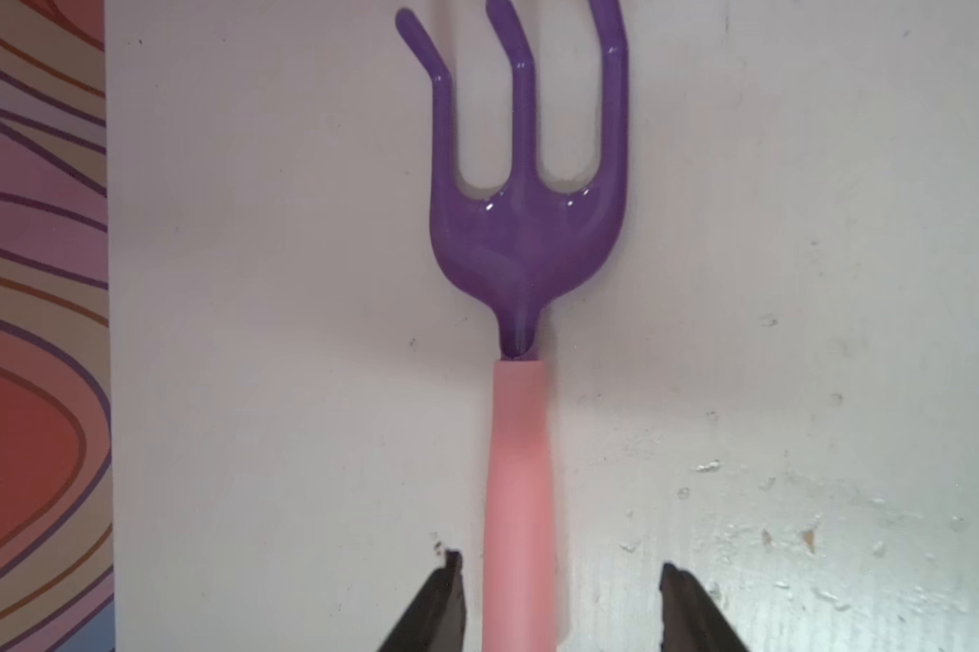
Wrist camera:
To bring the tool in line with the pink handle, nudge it left.
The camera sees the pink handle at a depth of 15.4 cm.
